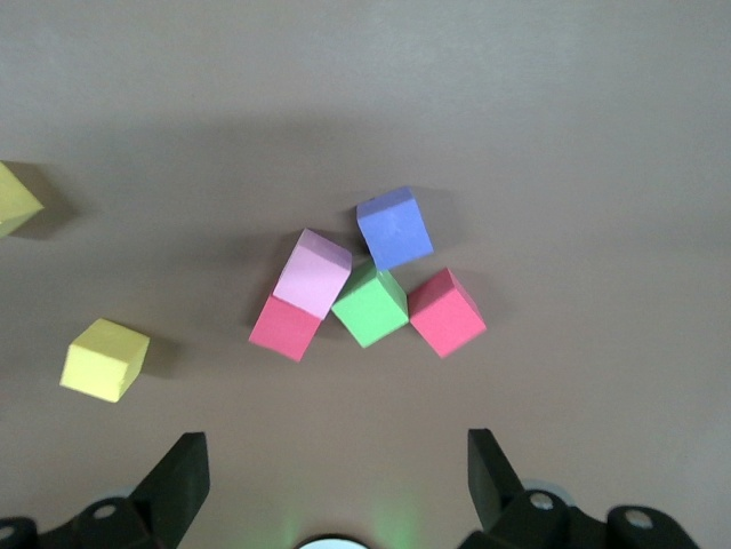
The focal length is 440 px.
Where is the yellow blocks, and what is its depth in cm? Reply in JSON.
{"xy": [104, 359], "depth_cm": 48.3}
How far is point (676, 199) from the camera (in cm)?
47.1
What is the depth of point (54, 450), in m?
0.608
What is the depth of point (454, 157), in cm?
45.6
